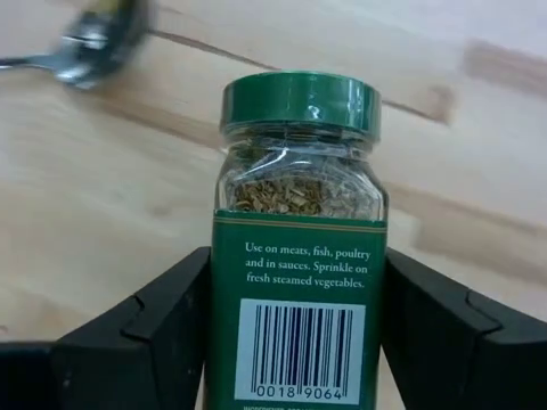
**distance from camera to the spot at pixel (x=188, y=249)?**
16.2cm

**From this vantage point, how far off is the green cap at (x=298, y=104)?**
8.5cm

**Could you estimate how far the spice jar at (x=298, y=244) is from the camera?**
8.3cm

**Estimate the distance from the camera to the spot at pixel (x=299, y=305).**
8.2cm

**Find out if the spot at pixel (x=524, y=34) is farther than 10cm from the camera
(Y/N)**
Y

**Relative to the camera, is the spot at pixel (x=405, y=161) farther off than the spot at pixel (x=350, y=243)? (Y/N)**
Y

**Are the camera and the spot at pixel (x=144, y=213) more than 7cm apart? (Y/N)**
Y

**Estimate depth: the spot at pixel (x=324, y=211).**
8.5cm

